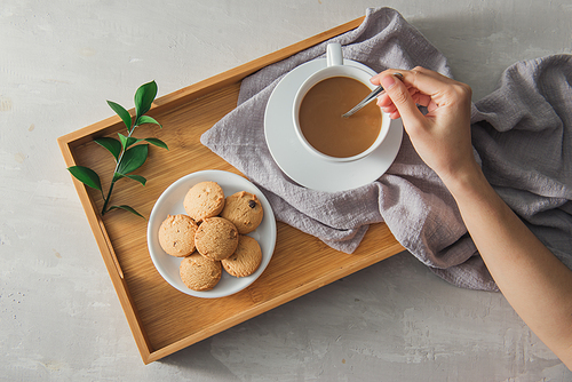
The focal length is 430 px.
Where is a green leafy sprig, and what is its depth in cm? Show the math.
Position in the image: (124, 148)
Edge pixels: (102, 215), (153, 81)
Apparent size = sqrt((153 - 102)**2 + (215 - 81)**2) = 143 px
Physical size ~ 16.2 cm
Distance = focal length * physical size / apparent size = 430 * 16.2 / 143 = 48.7 cm
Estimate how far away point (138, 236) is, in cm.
49.5
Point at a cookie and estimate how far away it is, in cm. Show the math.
Position in the image: (243, 212)
Edge pixels: (230, 196), (256, 227)
Apparent size = sqrt((256 - 230)**2 + (227 - 196)**2) = 40 px
Physical size ~ 4.5 cm
Distance = focal length * physical size / apparent size = 430 * 4.5 / 40 = 48.4 cm
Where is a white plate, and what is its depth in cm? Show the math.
Position in the image: (310, 162)
Edge pixels: (268, 101), (374, 180)
Apparent size = sqrt((374 - 268)**2 + (180 - 101)**2) = 132 px
Physical size ~ 14.7 cm
Distance = focal length * physical size / apparent size = 430 * 14.7 / 132 = 47.9 cm
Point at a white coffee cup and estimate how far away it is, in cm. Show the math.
Position in the image: (327, 73)
Edge pixels: (328, 44), (344, 161)
Apparent size = sqrt((344 - 328)**2 + (161 - 44)**2) = 118 px
Physical size ~ 12.5 cm
Distance = focal length * physical size / apparent size = 430 * 12.5 / 118 = 45.6 cm
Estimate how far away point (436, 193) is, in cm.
49.7
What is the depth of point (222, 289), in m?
0.467
